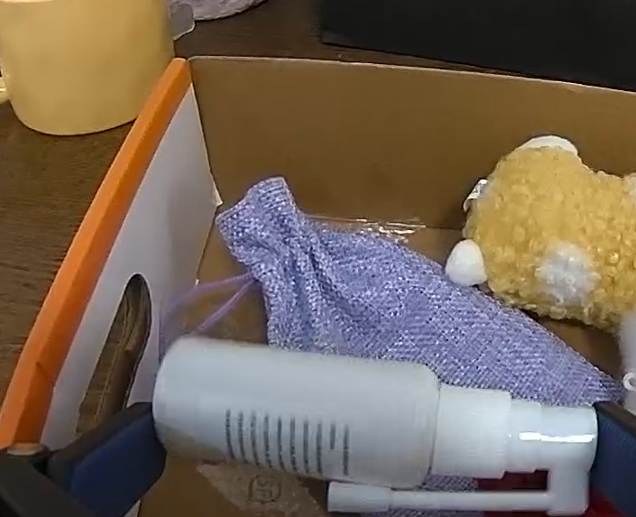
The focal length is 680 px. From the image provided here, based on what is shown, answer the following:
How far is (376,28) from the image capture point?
38.1cm

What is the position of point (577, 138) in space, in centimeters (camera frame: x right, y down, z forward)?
(9.8, -4.6, 24.0)

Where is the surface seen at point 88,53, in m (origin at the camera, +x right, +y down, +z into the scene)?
(-0.109, -0.095, 0.295)

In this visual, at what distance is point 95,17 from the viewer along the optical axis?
0.283 metres

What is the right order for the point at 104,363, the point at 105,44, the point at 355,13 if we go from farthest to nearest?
1. the point at 355,13
2. the point at 105,44
3. the point at 104,363

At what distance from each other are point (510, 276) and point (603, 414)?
0.282ft

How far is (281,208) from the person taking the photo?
0.215 meters

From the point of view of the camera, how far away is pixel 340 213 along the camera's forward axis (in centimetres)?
27.4

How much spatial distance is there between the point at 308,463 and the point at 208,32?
335 millimetres

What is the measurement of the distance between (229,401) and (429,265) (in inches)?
4.09

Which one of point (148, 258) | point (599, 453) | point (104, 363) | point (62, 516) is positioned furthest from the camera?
point (148, 258)

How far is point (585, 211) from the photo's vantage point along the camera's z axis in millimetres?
205

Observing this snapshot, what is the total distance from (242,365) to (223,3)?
33.0cm

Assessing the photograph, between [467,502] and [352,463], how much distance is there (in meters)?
0.028

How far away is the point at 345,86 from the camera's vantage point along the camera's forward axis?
0.771 feet

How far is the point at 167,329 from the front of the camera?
21.4cm

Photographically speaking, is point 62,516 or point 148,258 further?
point 148,258

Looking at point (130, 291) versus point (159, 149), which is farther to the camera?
point (159, 149)

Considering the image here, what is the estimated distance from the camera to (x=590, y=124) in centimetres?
23.5

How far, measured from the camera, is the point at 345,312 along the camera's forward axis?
212 mm

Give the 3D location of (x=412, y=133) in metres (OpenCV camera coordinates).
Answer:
(0.035, -0.046, 0.246)

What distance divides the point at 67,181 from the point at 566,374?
23.0cm

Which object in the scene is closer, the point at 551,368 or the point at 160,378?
the point at 160,378
